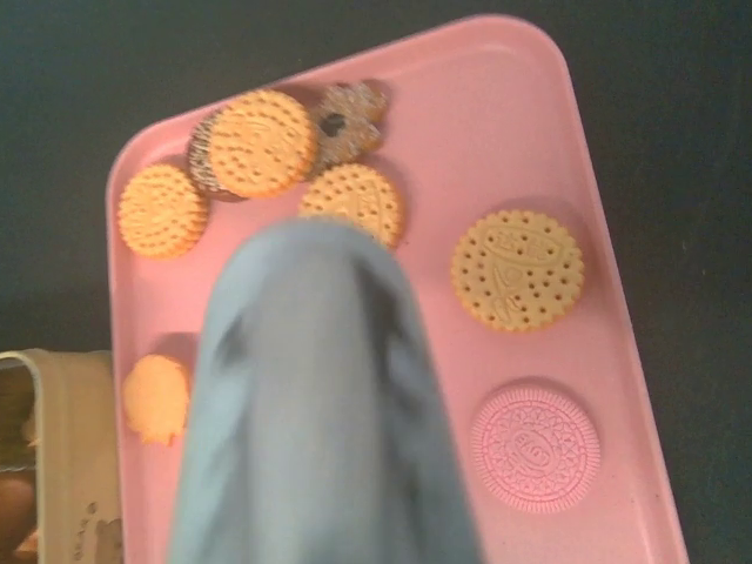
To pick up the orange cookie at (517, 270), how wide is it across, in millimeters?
The orange cookie at (517, 270): about 46 millimeters.

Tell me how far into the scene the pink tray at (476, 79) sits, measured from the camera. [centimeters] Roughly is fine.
Estimated at 21 centimeters.

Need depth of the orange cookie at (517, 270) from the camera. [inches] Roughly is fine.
7 inches or so.

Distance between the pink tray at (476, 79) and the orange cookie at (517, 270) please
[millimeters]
roughly 86 millimeters

